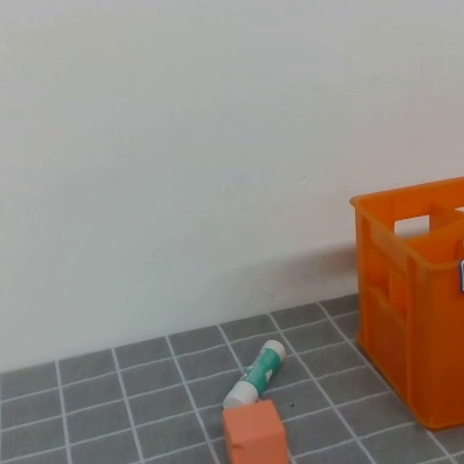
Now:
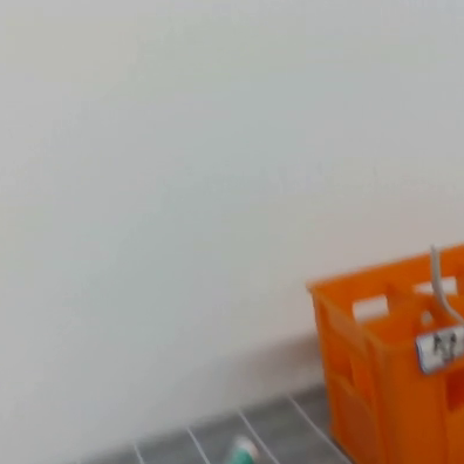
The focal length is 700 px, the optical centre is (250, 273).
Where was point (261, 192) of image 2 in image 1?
[313, 96]
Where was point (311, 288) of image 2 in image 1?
[354, 203]
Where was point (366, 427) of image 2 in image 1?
[396, 339]
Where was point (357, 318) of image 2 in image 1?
[399, 235]
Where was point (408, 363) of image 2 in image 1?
[449, 283]
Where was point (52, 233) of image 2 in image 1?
[100, 121]
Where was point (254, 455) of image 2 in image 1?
[282, 355]
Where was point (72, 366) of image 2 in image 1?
[111, 255]
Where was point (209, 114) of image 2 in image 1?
[268, 8]
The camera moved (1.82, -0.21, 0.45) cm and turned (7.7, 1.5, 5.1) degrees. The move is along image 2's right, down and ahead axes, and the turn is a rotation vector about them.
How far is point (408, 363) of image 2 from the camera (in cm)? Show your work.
Same point in image 1: (449, 283)
Lens distortion: small
Corrected for the turn = (449, 283) rotated by (-7.7, -1.5, -5.1) degrees = (435, 360)
Disparity in x = 435 − 408 = 27 px
Pixels from centre = 435 − 250 = 185 px
Depth = (focal length × move right − pixels from centre × move ahead) ÷ disparity = (700 × 1.82 − 185 × 0.45) ÷ 27 = (1274 − 83.25) ÷ 27 = 1190.75 ÷ 27 = 44.1 cm
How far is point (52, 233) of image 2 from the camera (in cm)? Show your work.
Same point in image 1: (100, 121)
Lens distortion: small
Corrected for the turn = (100, 121) rotated by (-7.7, -1.5, -5.1) degrees = (75, 231)
Disparity in x = 75 − 52 = 23 px
Pixels from centre = 75 − 250 = -175 px
Depth = (focal length × move right − pixels from centre × move ahead) ÷ disparity = (700 × 1.82 − (-175) × 0.45) ÷ 23 = (1274 − (-78.75)) ÷ 23 = 1352.75 ÷ 23 = 58.8 cm
